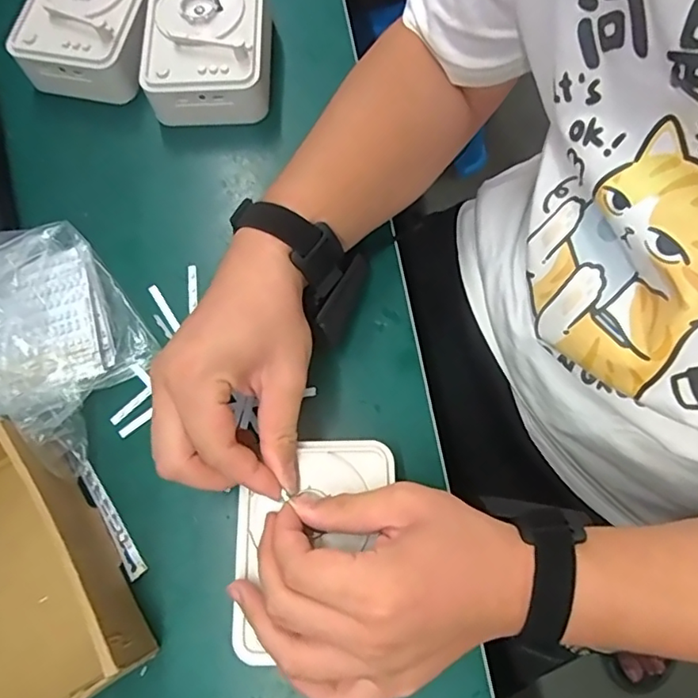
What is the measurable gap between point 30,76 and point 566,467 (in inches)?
21.61

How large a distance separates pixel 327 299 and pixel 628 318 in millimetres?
190

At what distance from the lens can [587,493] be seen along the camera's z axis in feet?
1.425

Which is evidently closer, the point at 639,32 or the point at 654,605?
the point at 639,32

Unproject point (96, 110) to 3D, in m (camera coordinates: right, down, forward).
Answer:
(-0.221, -0.209, 0.489)

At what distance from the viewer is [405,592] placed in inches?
10.53

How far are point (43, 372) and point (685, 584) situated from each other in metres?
0.413

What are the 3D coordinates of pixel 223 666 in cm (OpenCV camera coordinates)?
(-8.0, 20.2, 35.6)

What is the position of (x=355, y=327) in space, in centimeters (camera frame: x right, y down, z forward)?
(0.5, -1.6, 41.5)

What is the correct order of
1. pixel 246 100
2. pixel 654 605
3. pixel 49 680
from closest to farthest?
pixel 654 605 < pixel 49 680 < pixel 246 100

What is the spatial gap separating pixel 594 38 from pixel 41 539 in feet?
1.488

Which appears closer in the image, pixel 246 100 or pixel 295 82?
pixel 246 100

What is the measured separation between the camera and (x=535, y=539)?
0.305m

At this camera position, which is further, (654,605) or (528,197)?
(528,197)

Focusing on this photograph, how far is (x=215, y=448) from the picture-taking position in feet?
1.001

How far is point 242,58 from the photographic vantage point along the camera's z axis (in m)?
0.438

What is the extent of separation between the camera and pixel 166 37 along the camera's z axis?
1.471ft

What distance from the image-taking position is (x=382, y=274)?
432 millimetres

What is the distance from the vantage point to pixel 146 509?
38.3 centimetres

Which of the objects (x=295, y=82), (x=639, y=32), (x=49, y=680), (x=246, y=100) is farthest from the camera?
(x=295, y=82)

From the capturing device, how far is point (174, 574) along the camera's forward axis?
0.371 metres

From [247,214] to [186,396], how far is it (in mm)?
131

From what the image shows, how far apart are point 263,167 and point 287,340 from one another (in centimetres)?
21.0
